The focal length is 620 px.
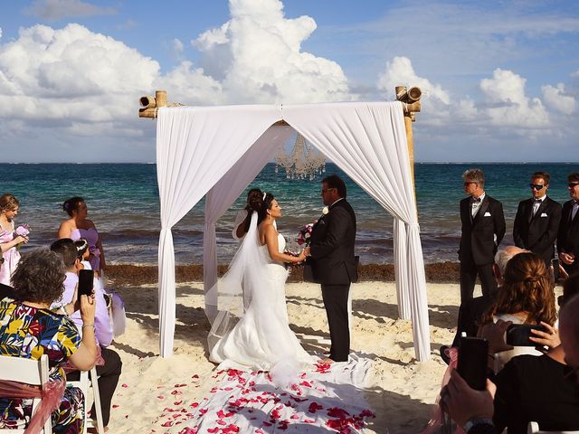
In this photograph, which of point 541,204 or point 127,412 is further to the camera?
point 541,204

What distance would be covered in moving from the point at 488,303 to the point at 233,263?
313 cm

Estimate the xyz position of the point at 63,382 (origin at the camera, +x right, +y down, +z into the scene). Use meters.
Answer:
(-1.23, 0.91, 3.38)

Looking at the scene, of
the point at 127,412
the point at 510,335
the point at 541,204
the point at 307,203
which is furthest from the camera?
the point at 307,203

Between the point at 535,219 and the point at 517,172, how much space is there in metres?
57.6

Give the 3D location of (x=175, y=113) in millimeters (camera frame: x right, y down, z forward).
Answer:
(-1107, -1010, 6035)

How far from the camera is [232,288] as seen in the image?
6293mm

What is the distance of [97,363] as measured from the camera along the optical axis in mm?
4281

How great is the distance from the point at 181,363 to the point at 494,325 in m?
3.77

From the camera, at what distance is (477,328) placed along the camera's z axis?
3.77m

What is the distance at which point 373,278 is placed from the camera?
469 inches

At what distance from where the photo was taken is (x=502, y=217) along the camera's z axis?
643cm

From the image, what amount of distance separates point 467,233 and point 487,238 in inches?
8.0

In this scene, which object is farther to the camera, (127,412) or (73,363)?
(127,412)

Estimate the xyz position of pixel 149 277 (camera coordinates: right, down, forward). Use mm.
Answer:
(-2749, 1183, 12180)

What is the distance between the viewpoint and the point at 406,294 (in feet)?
24.9

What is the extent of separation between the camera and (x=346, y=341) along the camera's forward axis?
6.09m

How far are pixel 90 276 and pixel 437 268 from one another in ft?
32.4

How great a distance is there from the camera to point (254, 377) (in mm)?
5648

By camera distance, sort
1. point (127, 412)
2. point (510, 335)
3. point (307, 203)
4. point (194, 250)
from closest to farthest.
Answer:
point (510, 335) → point (127, 412) → point (194, 250) → point (307, 203)

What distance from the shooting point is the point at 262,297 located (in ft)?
20.2

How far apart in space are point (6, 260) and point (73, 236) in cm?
83

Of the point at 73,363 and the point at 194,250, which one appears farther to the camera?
the point at 194,250
